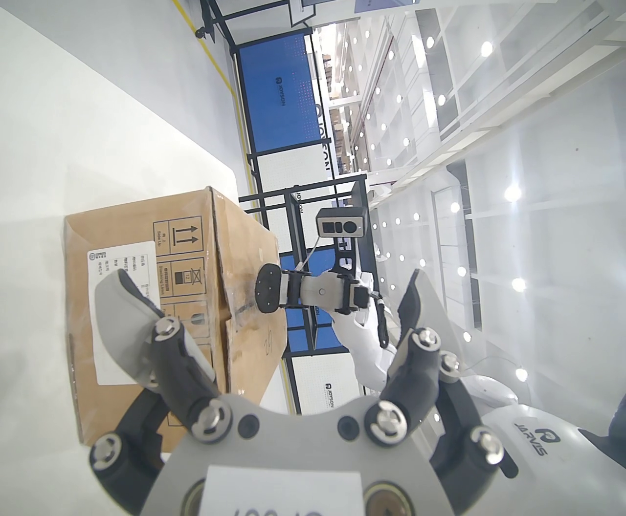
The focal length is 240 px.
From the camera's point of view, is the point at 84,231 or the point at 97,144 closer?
the point at 84,231

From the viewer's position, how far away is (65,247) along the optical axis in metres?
0.219

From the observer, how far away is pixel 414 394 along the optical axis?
0.210ft

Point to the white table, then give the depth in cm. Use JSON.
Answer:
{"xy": [74, 122], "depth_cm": 24.0}

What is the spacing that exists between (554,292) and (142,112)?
574.5cm

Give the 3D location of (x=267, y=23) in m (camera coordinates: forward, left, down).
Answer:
(2.624, 0.380, -2.857)

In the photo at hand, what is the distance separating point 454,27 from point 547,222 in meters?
3.638

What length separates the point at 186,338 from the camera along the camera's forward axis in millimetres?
77

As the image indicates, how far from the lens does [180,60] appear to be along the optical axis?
1.668 metres

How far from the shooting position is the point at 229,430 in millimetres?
55

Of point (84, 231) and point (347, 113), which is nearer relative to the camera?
point (84, 231)

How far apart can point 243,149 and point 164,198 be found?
3.117 m

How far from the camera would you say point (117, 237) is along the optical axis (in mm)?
214

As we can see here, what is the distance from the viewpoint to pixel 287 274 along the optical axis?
0.986 ft

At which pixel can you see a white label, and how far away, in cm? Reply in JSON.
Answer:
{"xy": [124, 261], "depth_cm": 21.1}

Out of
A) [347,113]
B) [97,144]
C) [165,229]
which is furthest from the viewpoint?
[347,113]

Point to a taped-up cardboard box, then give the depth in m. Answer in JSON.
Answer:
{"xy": [239, 244], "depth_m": 0.255}

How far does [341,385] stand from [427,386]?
342.1 cm

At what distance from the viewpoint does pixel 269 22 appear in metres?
2.615

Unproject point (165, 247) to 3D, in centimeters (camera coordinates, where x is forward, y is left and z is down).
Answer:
(20.8, 12.0, -1.4)
